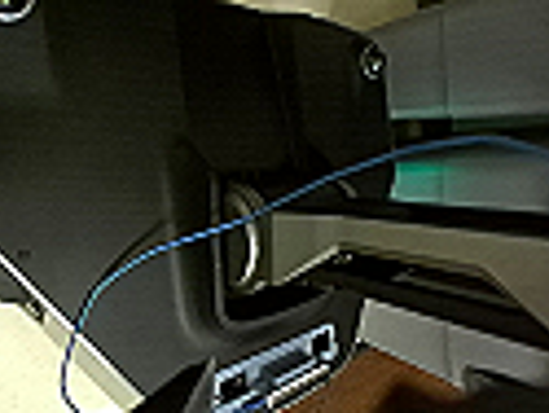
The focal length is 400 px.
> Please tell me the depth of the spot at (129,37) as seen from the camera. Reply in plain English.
The estimated depth of the spot at (129,37) from the camera is 427 mm.
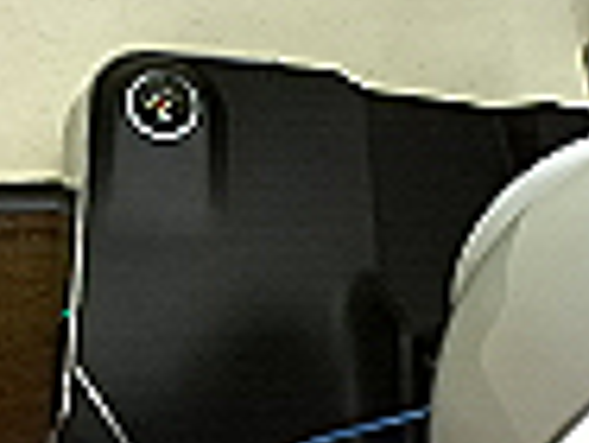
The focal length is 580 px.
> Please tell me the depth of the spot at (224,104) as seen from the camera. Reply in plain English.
The estimated depth of the spot at (224,104) from the camera is 479 mm.
